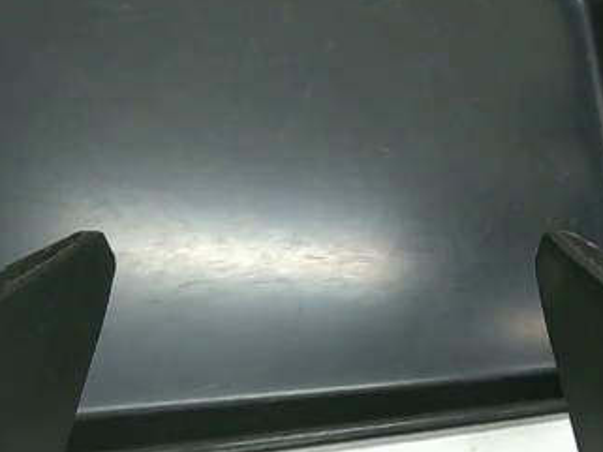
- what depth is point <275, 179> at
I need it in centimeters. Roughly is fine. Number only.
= 29
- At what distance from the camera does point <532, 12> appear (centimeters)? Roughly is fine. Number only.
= 37
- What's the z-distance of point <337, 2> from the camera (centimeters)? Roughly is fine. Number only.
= 32
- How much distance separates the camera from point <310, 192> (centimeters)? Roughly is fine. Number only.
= 29
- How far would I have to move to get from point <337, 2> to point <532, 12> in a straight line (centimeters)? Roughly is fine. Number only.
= 12
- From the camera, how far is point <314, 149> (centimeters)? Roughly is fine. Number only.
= 30
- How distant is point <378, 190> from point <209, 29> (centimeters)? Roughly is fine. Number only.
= 9
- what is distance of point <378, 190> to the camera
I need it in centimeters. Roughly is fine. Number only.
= 30
